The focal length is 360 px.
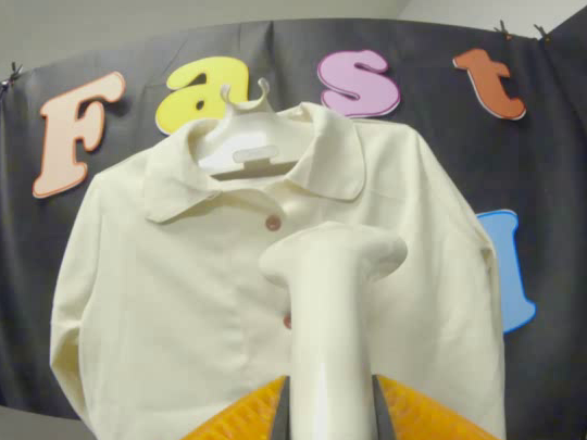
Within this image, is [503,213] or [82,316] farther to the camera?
[503,213]

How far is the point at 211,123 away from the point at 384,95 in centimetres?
53.1

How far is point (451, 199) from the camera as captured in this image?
1.144 ft

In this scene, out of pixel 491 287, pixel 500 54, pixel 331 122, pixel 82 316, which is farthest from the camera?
pixel 500 54

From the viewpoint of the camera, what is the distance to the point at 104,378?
10.41 inches

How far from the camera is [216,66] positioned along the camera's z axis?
0.775 metres

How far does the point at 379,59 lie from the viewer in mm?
811

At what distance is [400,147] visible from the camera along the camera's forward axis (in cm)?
38.3

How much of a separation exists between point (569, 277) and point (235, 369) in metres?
0.754

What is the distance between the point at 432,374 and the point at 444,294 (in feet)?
0.289

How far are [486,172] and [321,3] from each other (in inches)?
75.80

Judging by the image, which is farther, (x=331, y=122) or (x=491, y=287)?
(x=331, y=122)

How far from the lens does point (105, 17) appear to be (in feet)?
5.177

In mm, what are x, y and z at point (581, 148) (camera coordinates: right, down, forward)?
(751, -230, 701)

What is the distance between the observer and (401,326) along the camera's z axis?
294 millimetres

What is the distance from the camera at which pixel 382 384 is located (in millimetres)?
127

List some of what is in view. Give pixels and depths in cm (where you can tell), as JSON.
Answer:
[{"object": "cream garment steamer", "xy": [331, 346]}, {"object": "cream collared shirt", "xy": [176, 301], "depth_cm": 29.6}, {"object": "white hanger", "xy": [245, 138]}]

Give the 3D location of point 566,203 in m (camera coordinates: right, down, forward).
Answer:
(0.645, -0.051, 0.667)
